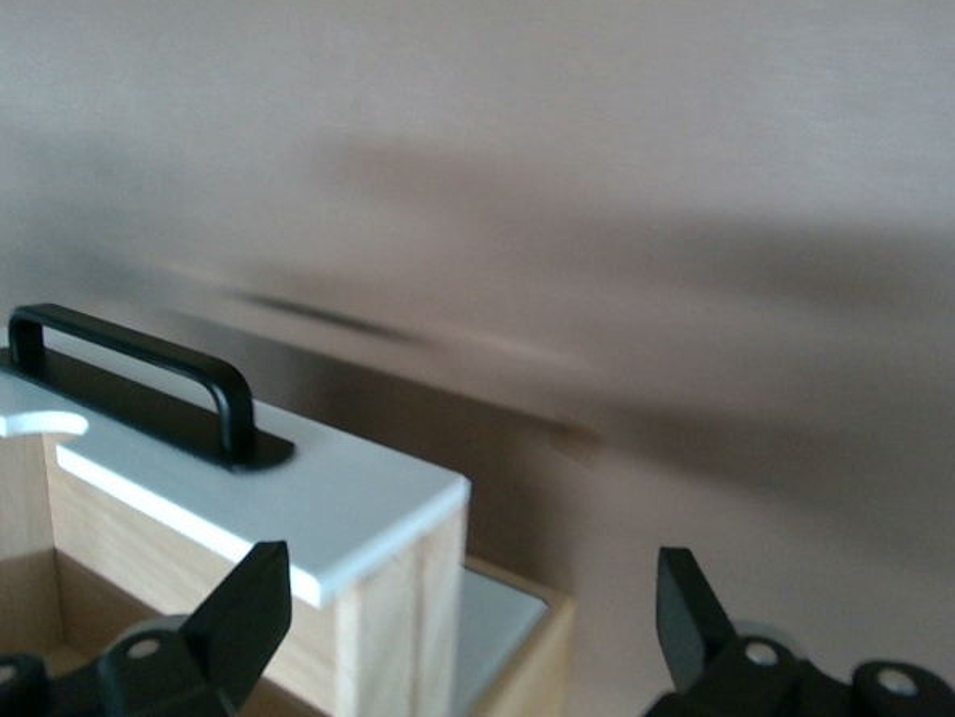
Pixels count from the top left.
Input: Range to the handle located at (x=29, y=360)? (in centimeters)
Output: about 30.1 centimeters
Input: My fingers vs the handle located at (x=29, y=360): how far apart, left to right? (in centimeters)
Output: left 22.6 centimeters
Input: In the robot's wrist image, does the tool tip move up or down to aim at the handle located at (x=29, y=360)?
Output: up
